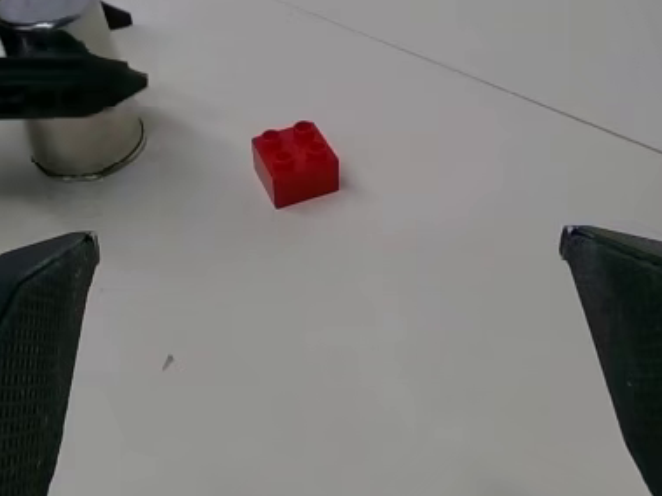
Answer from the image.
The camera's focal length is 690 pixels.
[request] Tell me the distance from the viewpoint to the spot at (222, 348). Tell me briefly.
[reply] Roughly 26.0 centimetres from the viewpoint.
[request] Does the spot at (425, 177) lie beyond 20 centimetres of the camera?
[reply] Yes.
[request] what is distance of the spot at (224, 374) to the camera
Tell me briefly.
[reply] Depth: 25.2 centimetres.
